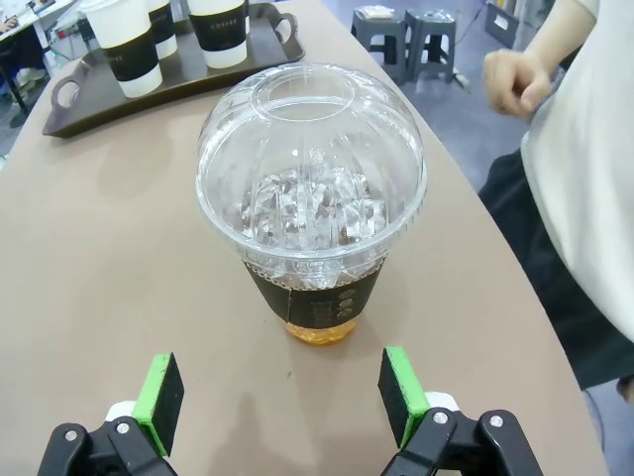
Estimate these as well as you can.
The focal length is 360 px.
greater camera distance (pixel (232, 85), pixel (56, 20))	pixel (56, 20)
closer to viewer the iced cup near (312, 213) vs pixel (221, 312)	iced cup near (312, 213)
